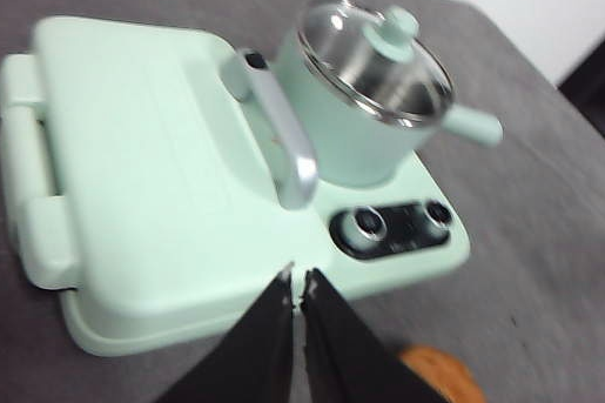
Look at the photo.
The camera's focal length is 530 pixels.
Measure longest side of the lid at [367, 55]. Round it.
Around 15 cm long.

Width across the knob at [364, 228], please. Round it.
It's about 4 cm across.

depth of the knob at [364, 228]
Round it.
Its depth is about 42 cm.

